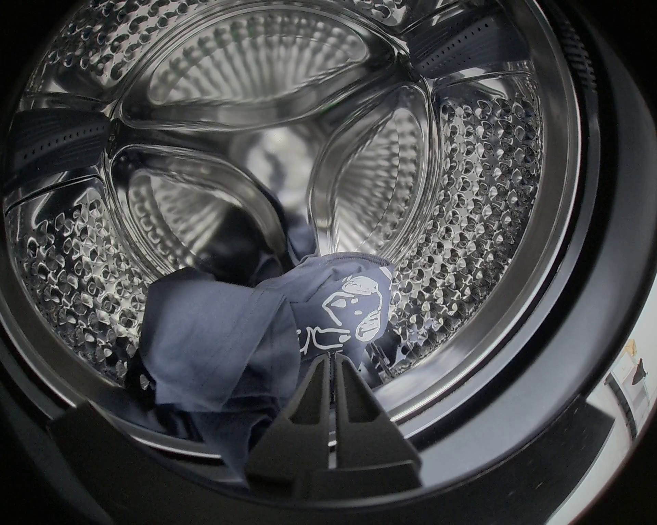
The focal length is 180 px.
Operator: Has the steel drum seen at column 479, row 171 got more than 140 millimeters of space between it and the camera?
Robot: Yes.
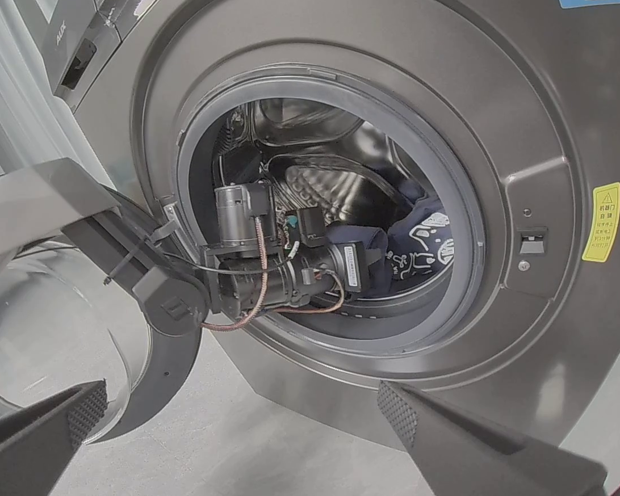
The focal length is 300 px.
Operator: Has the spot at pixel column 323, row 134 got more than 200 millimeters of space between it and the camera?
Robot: Yes.
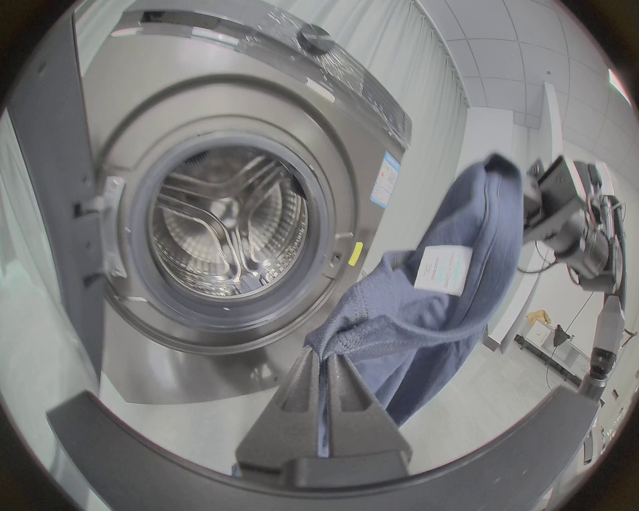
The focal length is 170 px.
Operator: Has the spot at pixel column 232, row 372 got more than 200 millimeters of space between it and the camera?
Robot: Yes.
